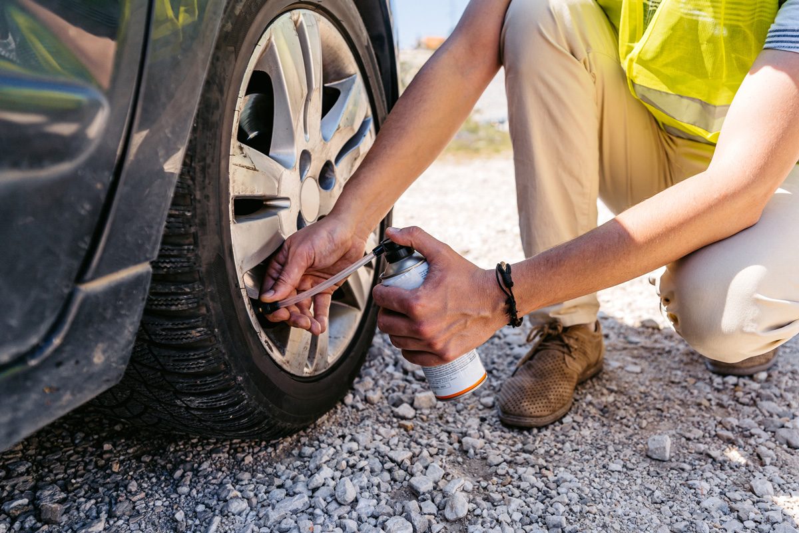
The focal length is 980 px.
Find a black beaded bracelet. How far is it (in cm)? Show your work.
Position in the image: (508, 292)
Opposite edges: (501, 262), (516, 327)
Apparent size = sqrt((516 - 501)^2 + (327 - 262)^2) = 67 px
Physical size ≈ 7.1 cm
Depth = focal length * physical size / apparent size = 980 * 7.1 / 67 = 103.9 cm
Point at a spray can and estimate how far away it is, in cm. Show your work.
Position in the image: (441, 374)
Opposite edges: (390, 241), (465, 395)
Apparent size = sqrt((465 - 390)^2 + (395 - 241)^2) = 171 px
Physical size ≈ 18.7 cm
Depth = focal length * physical size / apparent size = 980 * 18.7 / 171 = 107.2 cm
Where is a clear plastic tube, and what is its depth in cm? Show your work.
Position in the image: (319, 286)
Opposite edges: (267, 312), (375, 256)
Apparent size = sqrt((375 - 267)^2 + (312 - 256)^2) = 122 px
Physical size ≈ 13.7 cm
Depth = focal length * physical size / apparent size = 980 * 13.7 / 122 = 110.0 cm
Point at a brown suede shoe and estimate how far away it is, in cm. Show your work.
Position in the image: (550, 374)
Opposite edges: (507, 424), (598, 321)
Apparent size = sqrt((598 - 507)^2 + (424 - 321)^2) = 137 px
Physical size ≈ 18.7 cm
Depth = focal length * physical size / apparent size = 980 * 18.7 / 137 = 133.8 cm
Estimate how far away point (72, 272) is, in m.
0.810
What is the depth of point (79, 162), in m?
0.797
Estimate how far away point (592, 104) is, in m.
1.287
